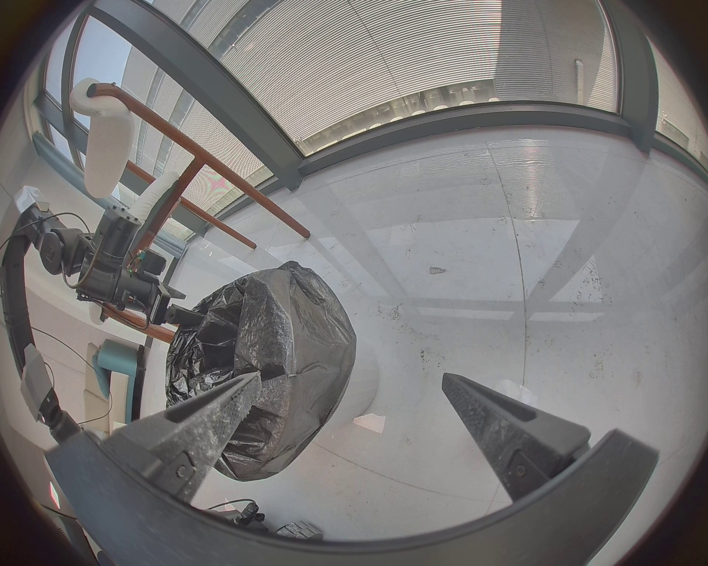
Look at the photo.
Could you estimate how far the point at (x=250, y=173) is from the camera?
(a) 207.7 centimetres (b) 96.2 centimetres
b
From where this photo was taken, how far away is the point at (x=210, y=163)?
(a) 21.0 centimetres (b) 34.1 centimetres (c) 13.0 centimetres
b
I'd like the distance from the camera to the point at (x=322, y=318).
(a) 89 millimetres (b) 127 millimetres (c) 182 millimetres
c
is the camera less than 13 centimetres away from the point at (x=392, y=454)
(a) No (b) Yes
a
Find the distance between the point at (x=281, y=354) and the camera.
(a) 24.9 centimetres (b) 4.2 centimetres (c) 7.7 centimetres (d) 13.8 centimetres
d
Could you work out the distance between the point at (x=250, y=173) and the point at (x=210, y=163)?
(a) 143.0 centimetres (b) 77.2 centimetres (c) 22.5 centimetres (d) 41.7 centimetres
b
